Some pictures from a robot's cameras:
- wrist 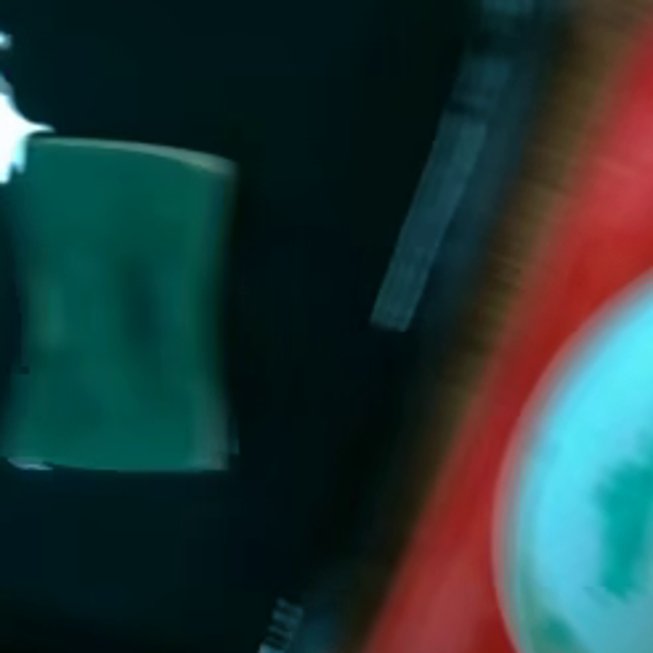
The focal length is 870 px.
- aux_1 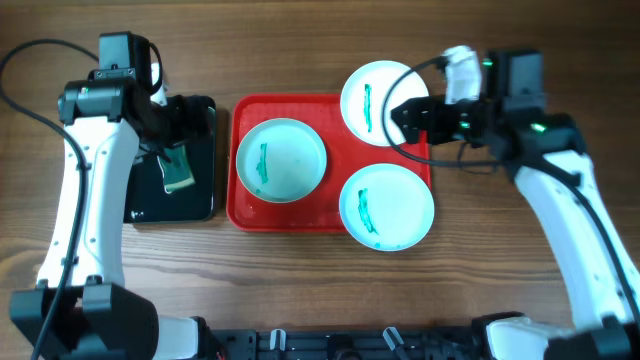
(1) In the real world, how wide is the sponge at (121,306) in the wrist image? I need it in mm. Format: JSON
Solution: {"result_mm": 57}
